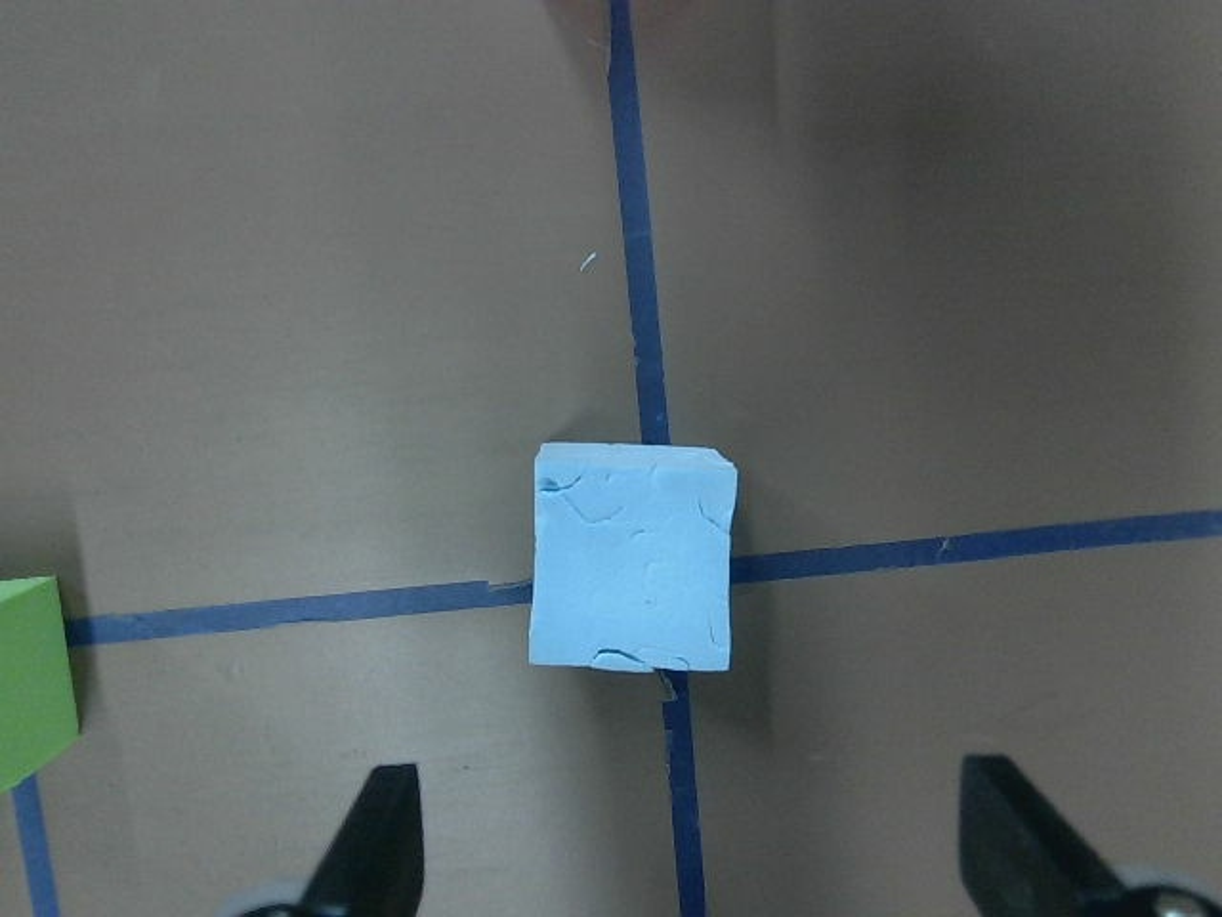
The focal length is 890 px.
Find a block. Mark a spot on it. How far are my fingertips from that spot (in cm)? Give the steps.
Where the fingertips would meet: pixel (684, 779), depth ~ 16.0 cm
Block: pixel (631, 516), depth ~ 25.4 cm
Ahead = object depth - fingertip depth = 25.4 - 16.0 = 9.4 cm
Right of the fingertips ~ -0.8 cm
Down from the fingertips ~ -4.2 cm
Total distance = sqrt(ahead**2 + right**2 + down**2) = sqrt(9.4**2 + (-0.8)**2 + (-4.2)**2) = 10.3 cm
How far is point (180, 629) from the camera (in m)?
0.32
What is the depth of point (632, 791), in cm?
32.8
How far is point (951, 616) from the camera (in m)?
0.32
